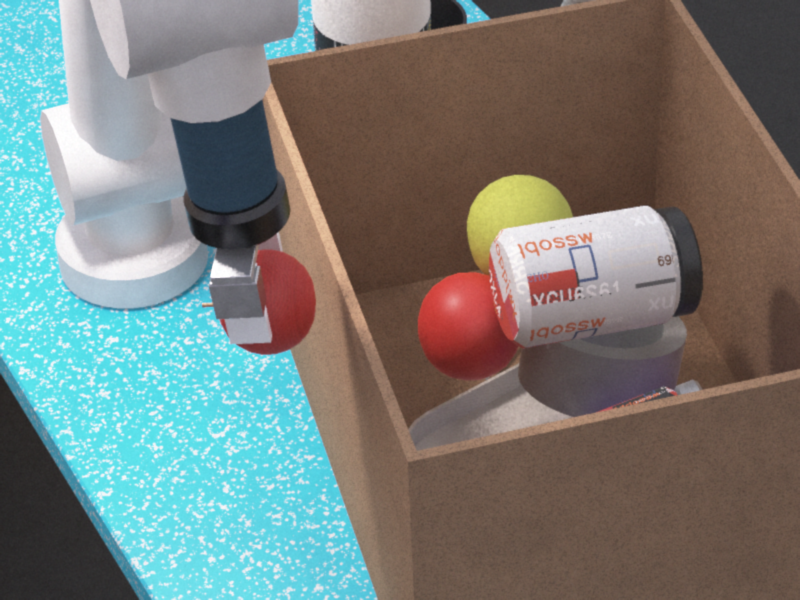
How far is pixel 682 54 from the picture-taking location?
5.220 feet

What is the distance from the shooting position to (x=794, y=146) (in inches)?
131.06

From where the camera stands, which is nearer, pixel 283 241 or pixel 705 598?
pixel 705 598

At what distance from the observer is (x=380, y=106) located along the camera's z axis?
1.598m

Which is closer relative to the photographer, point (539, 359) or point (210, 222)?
point (210, 222)

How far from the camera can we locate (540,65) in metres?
1.612

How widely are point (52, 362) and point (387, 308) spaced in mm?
247

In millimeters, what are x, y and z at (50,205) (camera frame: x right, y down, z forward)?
(-274, -74, 1800)

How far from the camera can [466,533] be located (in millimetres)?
1310

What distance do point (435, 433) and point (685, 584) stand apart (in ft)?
0.840

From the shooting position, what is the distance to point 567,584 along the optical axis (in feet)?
4.466

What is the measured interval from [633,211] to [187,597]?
379 millimetres

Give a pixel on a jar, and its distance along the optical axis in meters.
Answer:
(594, 274), 1.409 meters

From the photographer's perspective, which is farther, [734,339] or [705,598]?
[734,339]

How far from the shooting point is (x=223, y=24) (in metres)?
1.183

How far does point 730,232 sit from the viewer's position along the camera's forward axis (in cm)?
156.6

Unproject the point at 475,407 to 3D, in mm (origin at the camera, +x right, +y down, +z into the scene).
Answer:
(53, 75, 1598)

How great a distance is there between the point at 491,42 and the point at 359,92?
0.098 meters
